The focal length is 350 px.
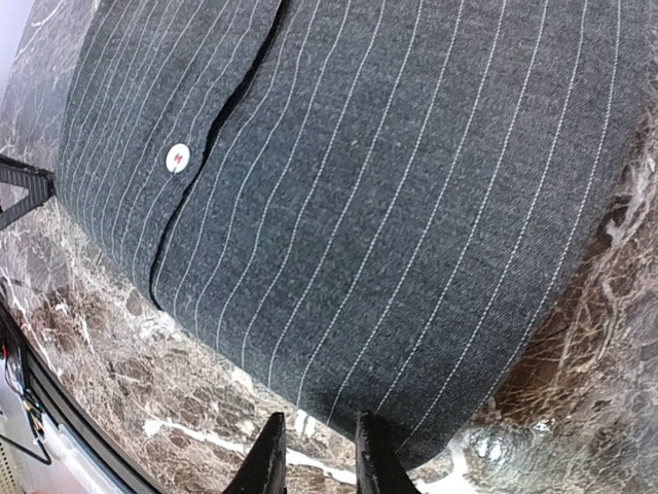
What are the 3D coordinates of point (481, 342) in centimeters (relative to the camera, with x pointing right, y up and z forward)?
(4.2, -2.5, 8.4)

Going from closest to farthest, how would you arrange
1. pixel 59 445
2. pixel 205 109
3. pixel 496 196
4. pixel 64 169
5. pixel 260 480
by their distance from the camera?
pixel 260 480 < pixel 496 196 < pixel 205 109 < pixel 64 169 < pixel 59 445

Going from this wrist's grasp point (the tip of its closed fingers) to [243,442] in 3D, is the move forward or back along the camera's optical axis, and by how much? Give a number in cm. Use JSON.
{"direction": "forward", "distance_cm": 5.9}

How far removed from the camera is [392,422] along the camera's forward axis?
3.64 inches

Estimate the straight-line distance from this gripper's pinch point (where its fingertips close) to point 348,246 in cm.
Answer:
5.3

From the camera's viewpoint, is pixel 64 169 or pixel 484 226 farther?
pixel 64 169

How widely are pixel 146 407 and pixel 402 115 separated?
0.212 meters

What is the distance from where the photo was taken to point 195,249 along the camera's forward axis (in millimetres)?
125

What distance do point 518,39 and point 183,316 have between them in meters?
0.150

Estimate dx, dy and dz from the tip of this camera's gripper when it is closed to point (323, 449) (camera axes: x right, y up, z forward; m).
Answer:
(0.001, -0.034, 0.040)

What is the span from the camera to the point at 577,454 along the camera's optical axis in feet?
0.290

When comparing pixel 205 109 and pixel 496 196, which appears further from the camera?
pixel 205 109

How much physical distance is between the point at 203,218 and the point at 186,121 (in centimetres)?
4.0

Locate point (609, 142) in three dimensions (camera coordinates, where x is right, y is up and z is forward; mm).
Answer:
(75, 27, 67)

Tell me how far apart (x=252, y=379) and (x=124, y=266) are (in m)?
0.078

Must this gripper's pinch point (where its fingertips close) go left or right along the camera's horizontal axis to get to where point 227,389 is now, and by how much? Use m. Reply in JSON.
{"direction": "left", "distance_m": 0.044}

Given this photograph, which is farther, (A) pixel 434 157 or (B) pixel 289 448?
(B) pixel 289 448

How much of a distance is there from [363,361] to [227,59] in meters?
0.117

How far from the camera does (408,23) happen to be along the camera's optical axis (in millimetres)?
88

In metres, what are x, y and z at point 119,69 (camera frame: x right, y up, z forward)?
(-0.103, 0.091, 0.145)

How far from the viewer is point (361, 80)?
96 mm

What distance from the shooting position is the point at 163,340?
17.4 cm

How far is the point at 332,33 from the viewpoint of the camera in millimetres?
100

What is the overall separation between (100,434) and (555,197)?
1.079 ft

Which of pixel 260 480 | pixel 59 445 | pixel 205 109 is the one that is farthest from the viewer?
pixel 59 445

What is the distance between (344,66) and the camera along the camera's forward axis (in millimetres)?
98

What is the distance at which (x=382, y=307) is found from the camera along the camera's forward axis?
0.310 feet
